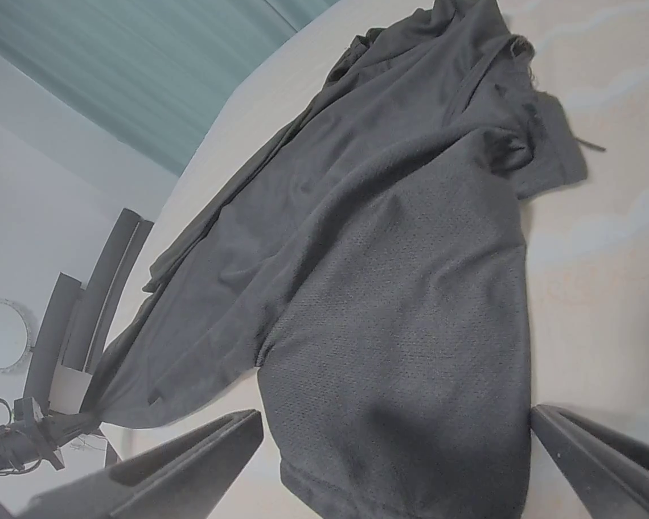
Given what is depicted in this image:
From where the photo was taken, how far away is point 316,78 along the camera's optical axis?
427mm

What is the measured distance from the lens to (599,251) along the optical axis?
80mm

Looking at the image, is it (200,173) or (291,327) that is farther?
(200,173)

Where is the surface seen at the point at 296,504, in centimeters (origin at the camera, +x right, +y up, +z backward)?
(-2.0, -12.2, -12.3)

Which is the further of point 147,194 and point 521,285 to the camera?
point 147,194

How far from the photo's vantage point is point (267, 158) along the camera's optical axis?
359 mm

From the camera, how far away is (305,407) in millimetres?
129

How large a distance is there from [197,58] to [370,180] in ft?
6.539

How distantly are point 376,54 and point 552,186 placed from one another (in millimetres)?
245

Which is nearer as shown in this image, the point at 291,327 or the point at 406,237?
the point at 406,237

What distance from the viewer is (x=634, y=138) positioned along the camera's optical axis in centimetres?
8.1

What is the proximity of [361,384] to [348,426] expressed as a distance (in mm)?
19

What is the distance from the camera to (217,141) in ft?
2.540

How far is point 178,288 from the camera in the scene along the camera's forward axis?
0.387 meters

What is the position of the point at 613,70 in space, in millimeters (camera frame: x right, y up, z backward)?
(155, 111, -97)

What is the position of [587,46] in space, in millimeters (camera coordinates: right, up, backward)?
(158, 141, -114)

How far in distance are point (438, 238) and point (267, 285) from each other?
11.2cm

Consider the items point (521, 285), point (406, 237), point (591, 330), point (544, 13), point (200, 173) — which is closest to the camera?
point (591, 330)

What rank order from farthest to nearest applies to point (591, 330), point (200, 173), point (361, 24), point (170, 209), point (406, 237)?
1. point (170, 209)
2. point (200, 173)
3. point (361, 24)
4. point (406, 237)
5. point (591, 330)

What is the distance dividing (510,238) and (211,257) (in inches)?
12.53

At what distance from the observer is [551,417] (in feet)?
0.202

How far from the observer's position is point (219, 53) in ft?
4.951

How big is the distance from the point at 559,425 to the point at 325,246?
0.136 meters
